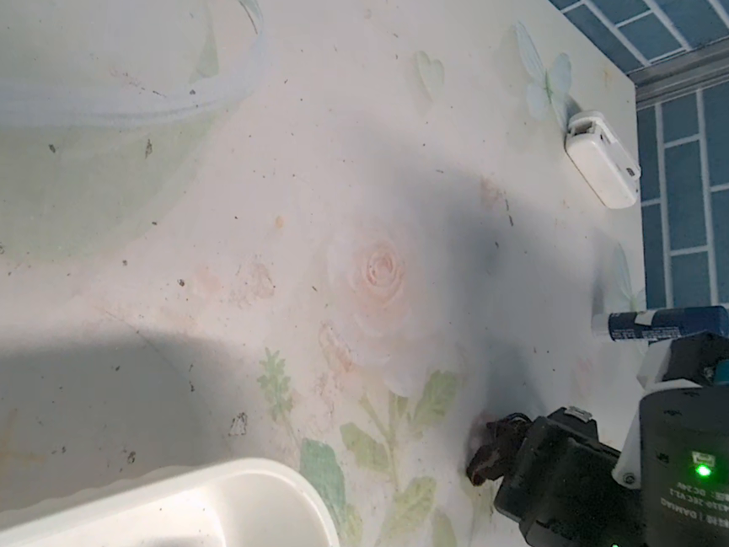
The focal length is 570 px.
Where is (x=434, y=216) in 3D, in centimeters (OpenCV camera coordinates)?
(4.5, -3.8, 42.8)

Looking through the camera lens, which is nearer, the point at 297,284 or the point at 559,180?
the point at 297,284

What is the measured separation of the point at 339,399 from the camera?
336mm

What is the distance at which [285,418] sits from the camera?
0.992 feet

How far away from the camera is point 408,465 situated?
14.81 inches

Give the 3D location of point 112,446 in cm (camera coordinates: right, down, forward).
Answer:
(-10.8, 7.0, 22.6)

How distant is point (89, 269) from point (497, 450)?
305 mm

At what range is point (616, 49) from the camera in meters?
0.76

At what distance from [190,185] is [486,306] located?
0.897 ft

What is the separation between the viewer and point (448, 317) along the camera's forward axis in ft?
1.40

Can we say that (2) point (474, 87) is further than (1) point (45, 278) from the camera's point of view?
Yes

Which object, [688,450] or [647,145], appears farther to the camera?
[647,145]

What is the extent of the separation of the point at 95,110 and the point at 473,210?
1.013ft

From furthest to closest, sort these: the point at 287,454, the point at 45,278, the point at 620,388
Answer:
1. the point at 620,388
2. the point at 287,454
3. the point at 45,278

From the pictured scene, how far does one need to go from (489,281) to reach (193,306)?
27.5cm

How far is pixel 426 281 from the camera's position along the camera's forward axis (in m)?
0.41

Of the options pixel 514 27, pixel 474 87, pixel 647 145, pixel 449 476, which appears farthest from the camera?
pixel 647 145

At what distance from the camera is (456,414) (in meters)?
0.42

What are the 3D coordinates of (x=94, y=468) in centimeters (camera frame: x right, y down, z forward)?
(-11.3, 7.7, 21.9)

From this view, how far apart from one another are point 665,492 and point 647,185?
582 mm

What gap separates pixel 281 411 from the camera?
0.30 meters

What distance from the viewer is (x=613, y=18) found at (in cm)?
71.9

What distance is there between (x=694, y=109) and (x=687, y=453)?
60.2cm
